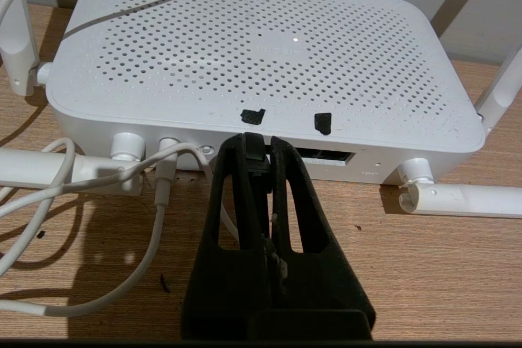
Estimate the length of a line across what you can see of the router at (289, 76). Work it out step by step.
Real size: about 20.5 cm
Endpoints: (57, 52), (466, 95)
Size in pixels = sqrt((466 - 57)^2 + (95 - 52)^2) = 411 px
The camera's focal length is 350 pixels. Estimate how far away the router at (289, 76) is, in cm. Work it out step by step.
Depth = focal length * real size / size in pixels = 350 * 20.5 / 411 = 17.5 cm
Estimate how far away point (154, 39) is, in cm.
16.6
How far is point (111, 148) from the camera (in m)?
0.149
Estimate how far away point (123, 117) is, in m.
0.143
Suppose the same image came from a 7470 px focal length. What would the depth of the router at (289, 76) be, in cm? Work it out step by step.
Depth = focal length * real size / size in pixels = 7470 * 20.5 / 411 = 372.6 cm
